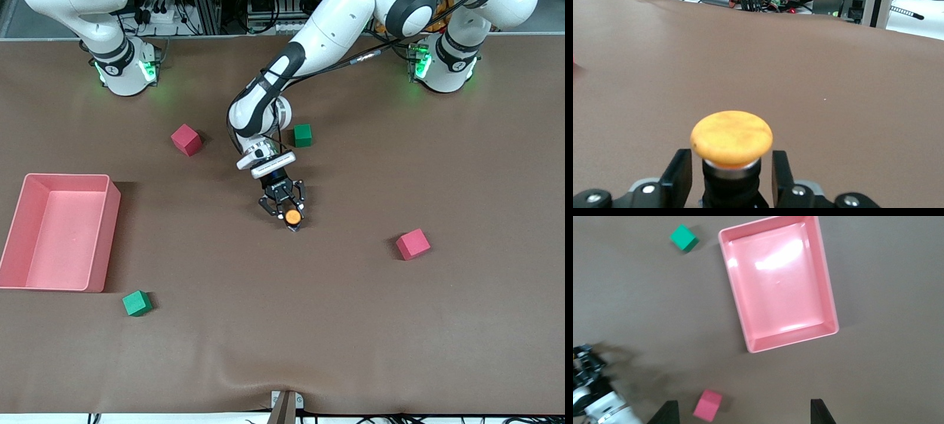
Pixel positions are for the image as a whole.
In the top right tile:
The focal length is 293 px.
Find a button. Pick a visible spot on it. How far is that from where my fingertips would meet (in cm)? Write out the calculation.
Where the fingertips would meet: at (731, 176), depth ≈ 16.4 cm
Button: at (730, 139), depth ≈ 12.9 cm
Forward = object depth − fingertip depth = 12.9 − 16.4 = -3.5 cm
Right of the fingertips ≈ 0.2 cm
Down from the fingertips ≈ -3.0 cm
Distance = √(forward² + right² + down²) = √((-3.5)² + 0.2² + (-3.0)²) = 4.6 cm
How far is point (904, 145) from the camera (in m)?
0.249
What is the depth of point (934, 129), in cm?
26.9
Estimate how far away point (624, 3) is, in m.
0.694
